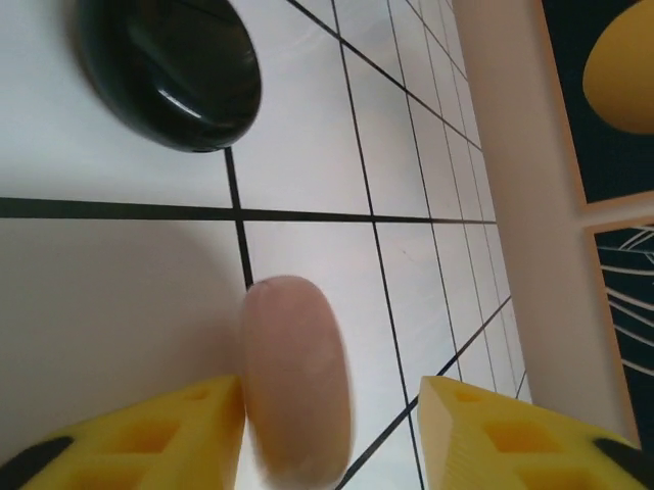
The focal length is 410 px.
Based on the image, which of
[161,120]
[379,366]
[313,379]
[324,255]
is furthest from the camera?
[379,366]

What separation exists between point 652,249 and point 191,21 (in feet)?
2.06

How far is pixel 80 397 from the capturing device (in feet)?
0.26

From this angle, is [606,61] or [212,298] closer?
[212,298]

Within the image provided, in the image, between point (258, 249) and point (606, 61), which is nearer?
point (258, 249)

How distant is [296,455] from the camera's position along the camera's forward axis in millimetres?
70

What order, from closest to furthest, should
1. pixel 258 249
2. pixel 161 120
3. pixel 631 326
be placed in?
pixel 161 120 → pixel 258 249 → pixel 631 326

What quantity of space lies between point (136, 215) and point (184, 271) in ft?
0.06

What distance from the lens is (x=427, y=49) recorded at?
390 mm

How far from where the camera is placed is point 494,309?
0.43 metres

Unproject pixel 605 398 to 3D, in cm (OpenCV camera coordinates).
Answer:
(38.7, 20.9, 55.2)

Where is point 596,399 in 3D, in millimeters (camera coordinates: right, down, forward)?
(378, 213, 558)

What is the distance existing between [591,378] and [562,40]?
0.48 metres

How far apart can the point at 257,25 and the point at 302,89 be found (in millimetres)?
32

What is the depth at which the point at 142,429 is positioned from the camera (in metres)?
0.07

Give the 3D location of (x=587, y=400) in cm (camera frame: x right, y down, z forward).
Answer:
(36.9, 21.6, 56.3)

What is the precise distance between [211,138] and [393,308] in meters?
0.14

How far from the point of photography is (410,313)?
23.2 centimetres

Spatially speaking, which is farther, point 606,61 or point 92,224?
point 606,61

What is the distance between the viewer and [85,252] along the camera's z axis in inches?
3.39

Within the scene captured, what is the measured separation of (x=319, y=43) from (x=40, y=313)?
0.568ft

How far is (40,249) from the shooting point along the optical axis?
3.11 inches

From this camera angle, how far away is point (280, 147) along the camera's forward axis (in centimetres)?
15.4
